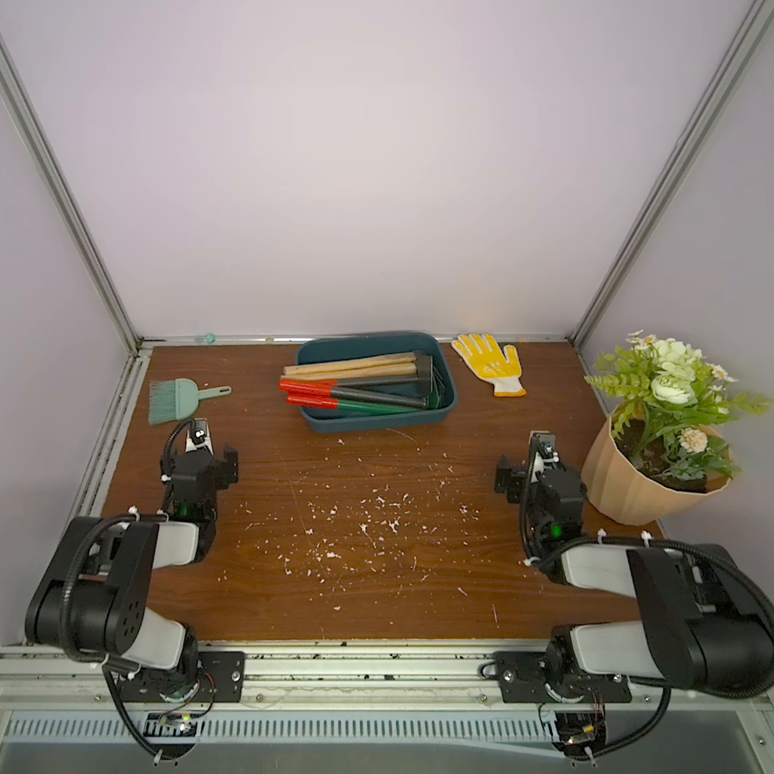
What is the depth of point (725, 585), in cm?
45.7
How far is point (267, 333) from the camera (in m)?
1.29
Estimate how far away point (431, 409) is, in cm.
104.4
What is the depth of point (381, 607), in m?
0.82
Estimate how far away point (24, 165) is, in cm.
86.5
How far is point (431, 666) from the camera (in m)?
0.77
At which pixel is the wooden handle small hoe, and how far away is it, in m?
(422, 366), 1.135 m
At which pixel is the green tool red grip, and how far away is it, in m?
(303, 402), 0.995 m
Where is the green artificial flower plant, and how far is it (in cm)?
(671, 413), 74.4 cm
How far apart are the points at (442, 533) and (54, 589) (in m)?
0.67
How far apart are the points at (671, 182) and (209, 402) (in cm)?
106.1
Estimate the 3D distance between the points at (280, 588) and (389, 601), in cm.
19.7
